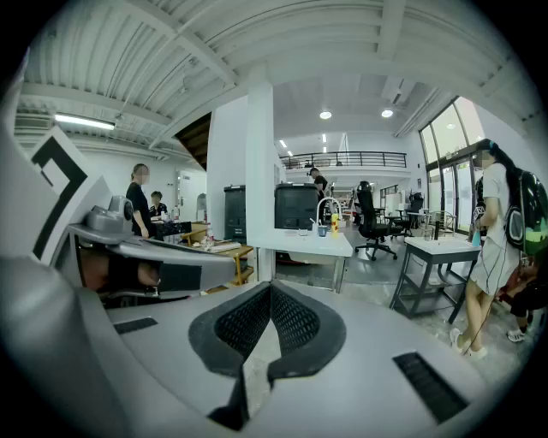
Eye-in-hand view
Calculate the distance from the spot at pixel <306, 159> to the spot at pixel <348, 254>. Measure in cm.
Around 652.6 centimetres.

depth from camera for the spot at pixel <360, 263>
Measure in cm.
Around 154.0 centimetres.

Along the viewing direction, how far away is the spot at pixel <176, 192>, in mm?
Around 3579 millimetres.

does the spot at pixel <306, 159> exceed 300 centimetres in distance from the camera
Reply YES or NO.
YES.

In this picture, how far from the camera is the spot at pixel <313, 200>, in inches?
Around 60.4 inches.

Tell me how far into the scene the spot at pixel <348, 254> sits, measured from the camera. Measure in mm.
Around 705 millimetres.

